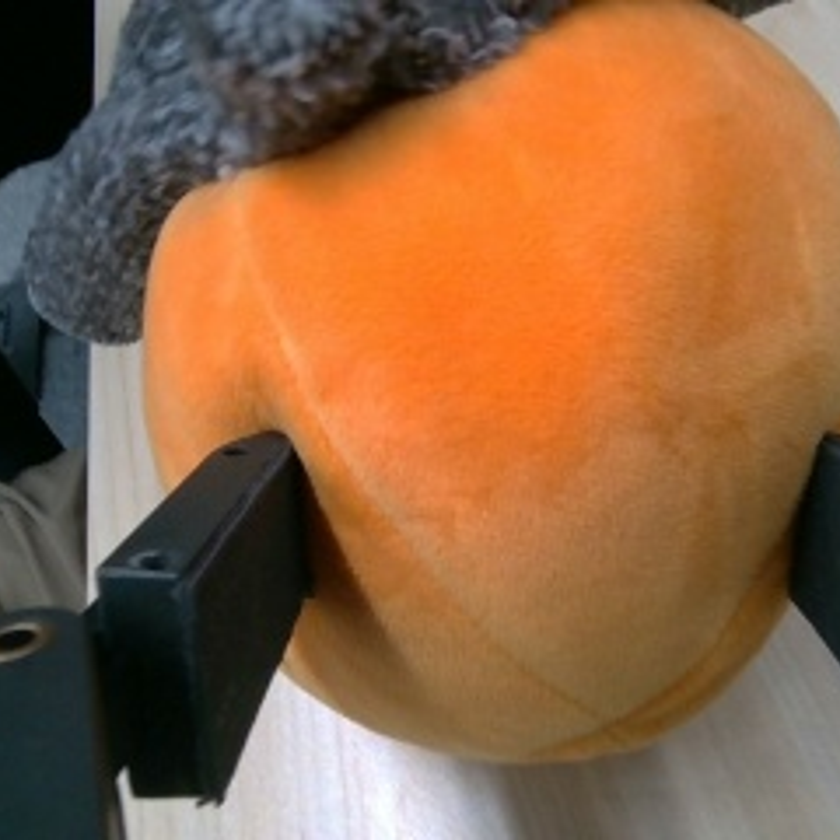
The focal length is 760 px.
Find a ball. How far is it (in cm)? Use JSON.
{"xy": [523, 369], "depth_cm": 7.6}
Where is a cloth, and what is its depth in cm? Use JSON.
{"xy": [260, 89], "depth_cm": 9.0}
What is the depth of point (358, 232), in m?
0.10
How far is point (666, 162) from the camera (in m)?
0.08
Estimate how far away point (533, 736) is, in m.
0.09
